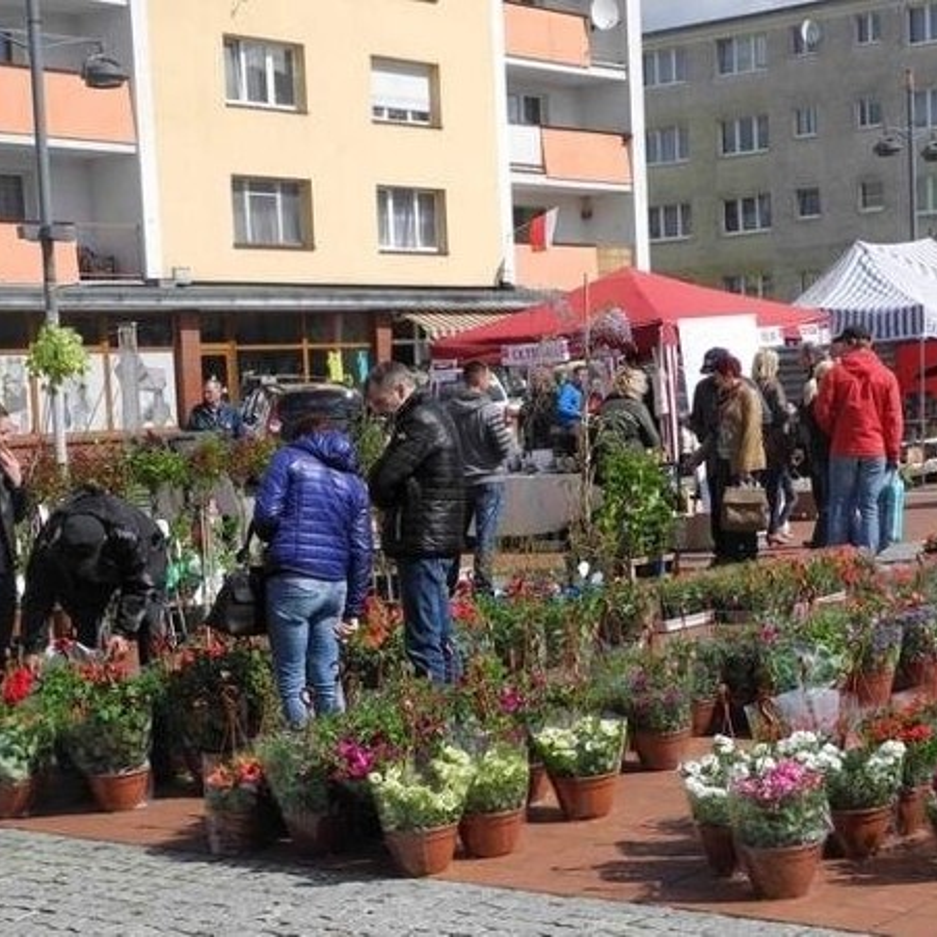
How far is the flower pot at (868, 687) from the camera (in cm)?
832.0
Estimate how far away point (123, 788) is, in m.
7.574
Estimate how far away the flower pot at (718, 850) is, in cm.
603.1
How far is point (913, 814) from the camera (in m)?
6.227
